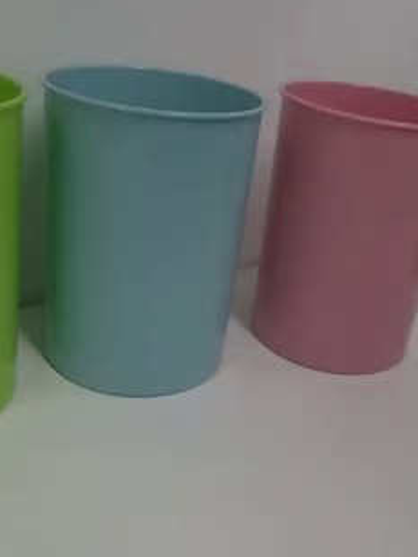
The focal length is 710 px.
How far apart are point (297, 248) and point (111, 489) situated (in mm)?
239

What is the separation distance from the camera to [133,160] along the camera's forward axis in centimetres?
44.2

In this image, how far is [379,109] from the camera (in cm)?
64.0

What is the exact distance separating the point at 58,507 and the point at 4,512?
0.099ft

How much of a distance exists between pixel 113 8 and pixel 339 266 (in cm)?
26.7

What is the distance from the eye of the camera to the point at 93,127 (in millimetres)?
439

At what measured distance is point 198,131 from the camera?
1.436ft

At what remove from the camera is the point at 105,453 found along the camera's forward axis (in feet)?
1.531

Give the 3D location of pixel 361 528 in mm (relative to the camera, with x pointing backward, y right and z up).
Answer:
(-425, 93, -153)

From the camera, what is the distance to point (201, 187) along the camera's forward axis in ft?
1.506

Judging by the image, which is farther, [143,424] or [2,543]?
[143,424]

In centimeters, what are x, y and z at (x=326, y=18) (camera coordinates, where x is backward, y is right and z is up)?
(-67.7, 11.3, 24.9)

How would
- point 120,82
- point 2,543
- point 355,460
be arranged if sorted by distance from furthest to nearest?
point 120,82 → point 355,460 → point 2,543

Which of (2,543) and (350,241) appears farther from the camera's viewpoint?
(350,241)

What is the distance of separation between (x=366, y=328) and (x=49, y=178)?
0.271 m

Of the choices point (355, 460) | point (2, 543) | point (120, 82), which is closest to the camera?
point (2, 543)

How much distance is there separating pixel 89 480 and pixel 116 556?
0.206 feet

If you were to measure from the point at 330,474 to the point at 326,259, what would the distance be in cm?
16.8

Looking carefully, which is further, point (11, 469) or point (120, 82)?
point (120, 82)

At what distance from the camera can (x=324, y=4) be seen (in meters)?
0.669

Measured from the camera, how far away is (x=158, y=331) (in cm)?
50.3

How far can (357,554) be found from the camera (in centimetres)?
40.7

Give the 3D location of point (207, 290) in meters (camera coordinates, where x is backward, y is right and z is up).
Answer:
(-0.507, -0.001, -0.008)
